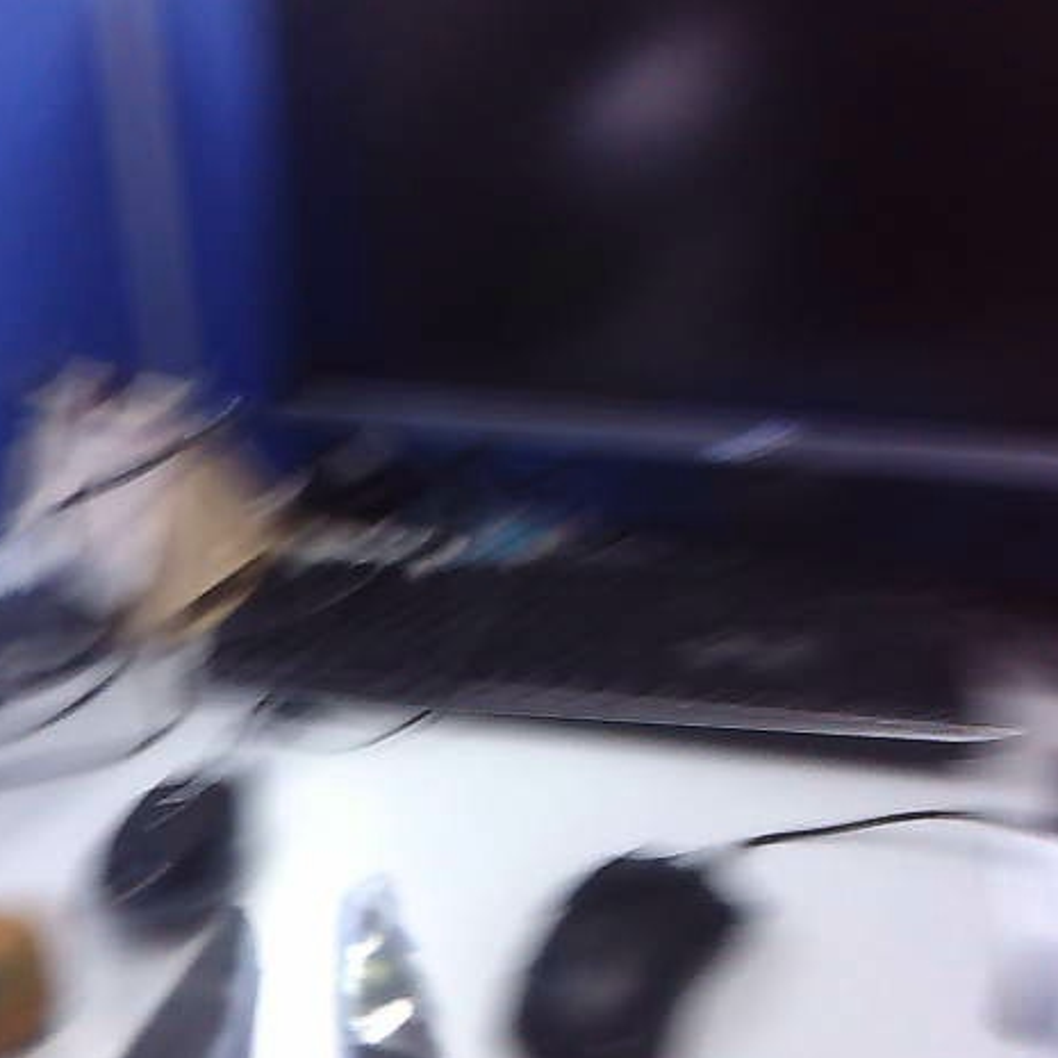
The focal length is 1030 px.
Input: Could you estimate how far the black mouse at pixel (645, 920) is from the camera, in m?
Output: Roughly 0.384 m.
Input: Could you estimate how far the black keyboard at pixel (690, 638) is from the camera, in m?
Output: Roughly 0.558 m.
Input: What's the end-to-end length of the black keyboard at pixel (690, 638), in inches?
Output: Roughly 15.5 in.
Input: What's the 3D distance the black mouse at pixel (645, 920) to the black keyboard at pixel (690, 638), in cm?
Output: Roughly 20.4 cm.
